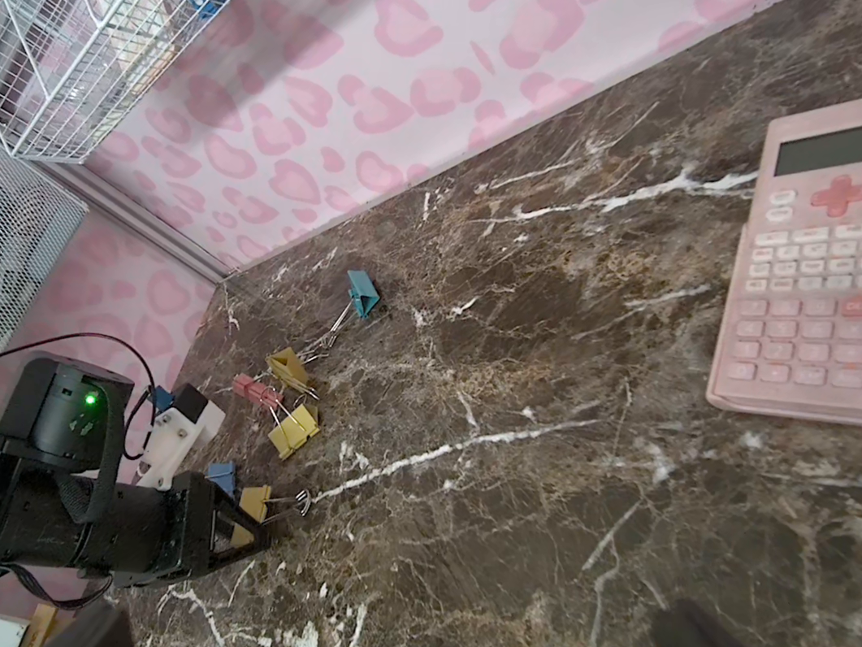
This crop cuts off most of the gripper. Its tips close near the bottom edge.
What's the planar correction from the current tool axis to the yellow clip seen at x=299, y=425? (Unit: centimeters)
Go 8 cm left and 22 cm down.
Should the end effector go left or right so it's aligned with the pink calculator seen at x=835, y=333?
That's right.
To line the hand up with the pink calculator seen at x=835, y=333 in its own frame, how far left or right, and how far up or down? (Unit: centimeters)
It's 20 cm right and 2 cm down.
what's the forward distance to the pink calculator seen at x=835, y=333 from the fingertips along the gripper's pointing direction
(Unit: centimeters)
15 cm in the pointing direction.
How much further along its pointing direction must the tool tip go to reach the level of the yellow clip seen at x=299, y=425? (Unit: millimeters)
354 mm ahead.
